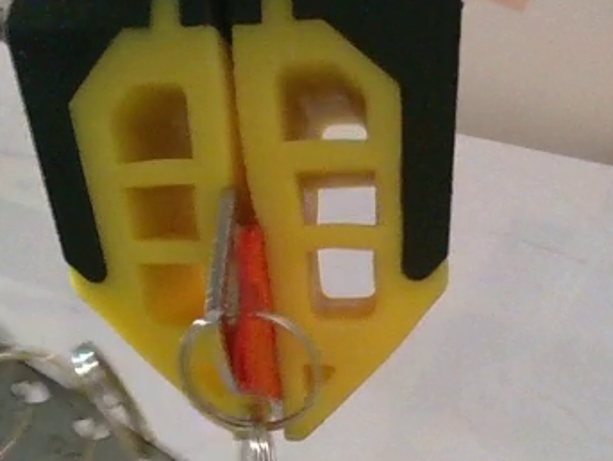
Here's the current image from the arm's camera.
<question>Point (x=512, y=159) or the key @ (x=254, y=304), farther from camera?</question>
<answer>point (x=512, y=159)</answer>
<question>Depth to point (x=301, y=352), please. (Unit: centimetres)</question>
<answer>9.5</answer>
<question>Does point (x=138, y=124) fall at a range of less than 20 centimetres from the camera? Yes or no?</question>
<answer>Yes</answer>
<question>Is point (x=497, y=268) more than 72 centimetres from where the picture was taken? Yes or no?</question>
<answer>No</answer>
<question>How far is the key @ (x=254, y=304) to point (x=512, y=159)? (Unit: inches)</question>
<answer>25.5</answer>
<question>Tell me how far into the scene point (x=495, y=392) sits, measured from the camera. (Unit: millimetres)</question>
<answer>397</answer>
